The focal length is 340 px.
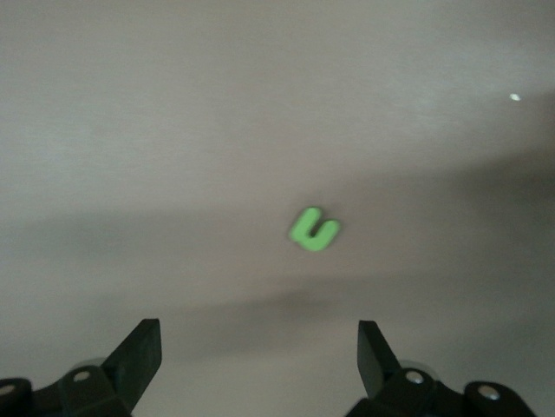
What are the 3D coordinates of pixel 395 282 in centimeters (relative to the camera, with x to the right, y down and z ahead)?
(7.6, 4.6, 22.1)

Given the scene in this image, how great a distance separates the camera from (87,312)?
0.233 metres

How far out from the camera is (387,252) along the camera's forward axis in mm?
218

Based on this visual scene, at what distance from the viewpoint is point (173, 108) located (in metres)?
0.210

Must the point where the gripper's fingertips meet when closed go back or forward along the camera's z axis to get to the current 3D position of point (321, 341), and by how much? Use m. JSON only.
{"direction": "forward", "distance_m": 0.065}

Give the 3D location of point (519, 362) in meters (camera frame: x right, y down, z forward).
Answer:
(0.161, 0.102, 0.225)

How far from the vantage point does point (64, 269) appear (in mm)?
229

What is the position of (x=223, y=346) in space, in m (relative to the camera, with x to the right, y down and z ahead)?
(-0.040, 0.093, 0.233)

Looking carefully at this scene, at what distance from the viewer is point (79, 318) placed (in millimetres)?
234

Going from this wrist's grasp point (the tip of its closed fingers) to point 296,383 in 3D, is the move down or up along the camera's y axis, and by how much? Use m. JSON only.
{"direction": "down", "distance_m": 0.058}

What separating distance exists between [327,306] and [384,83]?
0.146m

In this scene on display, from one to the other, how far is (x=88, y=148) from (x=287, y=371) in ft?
0.655

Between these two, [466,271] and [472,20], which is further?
[466,271]

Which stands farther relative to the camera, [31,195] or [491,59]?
[31,195]

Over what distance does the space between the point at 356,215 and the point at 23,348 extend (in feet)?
0.831

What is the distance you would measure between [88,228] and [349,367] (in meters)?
0.202

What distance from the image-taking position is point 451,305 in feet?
0.727

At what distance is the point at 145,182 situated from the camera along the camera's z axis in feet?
0.715

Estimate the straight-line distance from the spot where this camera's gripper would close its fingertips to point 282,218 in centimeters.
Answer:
8.0

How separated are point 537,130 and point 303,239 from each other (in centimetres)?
15.7

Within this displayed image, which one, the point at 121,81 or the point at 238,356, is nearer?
the point at 121,81

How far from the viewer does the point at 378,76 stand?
0.202 meters

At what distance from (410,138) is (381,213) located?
0.162ft

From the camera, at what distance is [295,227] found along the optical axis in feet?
0.691

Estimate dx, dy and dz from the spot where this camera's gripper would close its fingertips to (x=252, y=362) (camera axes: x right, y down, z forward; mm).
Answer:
(-9, 42, 69)
